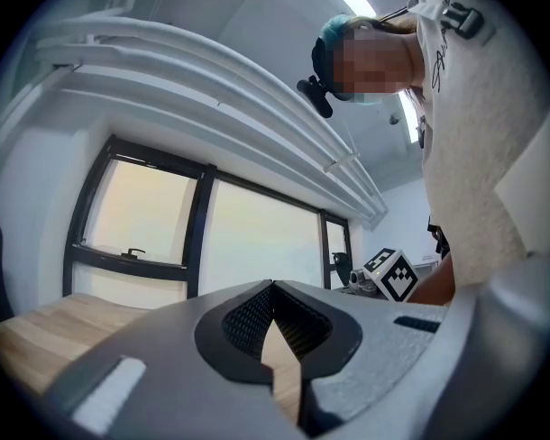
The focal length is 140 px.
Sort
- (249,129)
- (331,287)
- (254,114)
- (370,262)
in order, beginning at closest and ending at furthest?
(370,262) < (254,114) < (249,129) < (331,287)

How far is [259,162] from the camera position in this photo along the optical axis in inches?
43.83

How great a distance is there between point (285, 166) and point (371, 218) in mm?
2796

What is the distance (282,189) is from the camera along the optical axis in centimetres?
153.4

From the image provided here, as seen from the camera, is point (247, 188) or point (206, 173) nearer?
point (206, 173)

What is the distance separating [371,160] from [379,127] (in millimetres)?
973

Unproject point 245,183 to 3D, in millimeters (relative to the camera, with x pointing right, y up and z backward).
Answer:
(-298, 370, -1336)

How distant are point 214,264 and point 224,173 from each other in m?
0.824

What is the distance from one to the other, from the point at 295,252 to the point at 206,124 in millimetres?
1567

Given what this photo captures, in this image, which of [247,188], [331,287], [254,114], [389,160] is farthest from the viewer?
[389,160]

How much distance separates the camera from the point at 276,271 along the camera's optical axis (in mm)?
1385

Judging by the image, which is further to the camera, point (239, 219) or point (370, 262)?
point (239, 219)

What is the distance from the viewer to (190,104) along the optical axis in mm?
712

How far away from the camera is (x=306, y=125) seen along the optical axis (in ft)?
3.155

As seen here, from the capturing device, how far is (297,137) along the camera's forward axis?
40.76 inches

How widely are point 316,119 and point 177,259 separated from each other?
1483 mm

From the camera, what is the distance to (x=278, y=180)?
1349 mm

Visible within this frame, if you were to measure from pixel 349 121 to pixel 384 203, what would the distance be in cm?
171.5

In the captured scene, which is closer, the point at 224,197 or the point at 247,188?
the point at 224,197

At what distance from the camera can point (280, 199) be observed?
1.628m

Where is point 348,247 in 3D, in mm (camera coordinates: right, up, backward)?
(1391, -531, -2397)

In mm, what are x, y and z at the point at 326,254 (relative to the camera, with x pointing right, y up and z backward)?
(757, -513, -1907)

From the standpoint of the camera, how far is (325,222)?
206.0 centimetres
